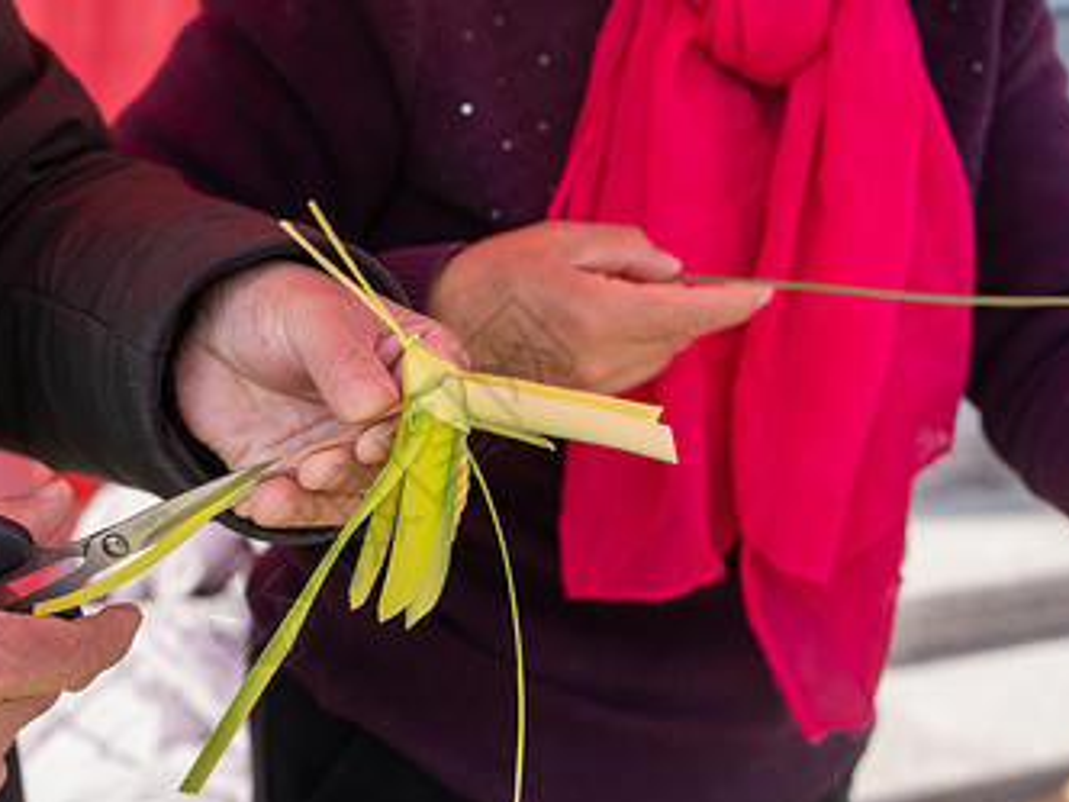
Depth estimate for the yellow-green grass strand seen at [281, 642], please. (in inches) 31.4 inches.
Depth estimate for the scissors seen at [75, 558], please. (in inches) 30.6 inches.
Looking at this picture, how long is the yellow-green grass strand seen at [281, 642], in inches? 5.4 inches.
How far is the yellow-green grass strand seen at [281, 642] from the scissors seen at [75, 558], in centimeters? 8.2 centimeters.
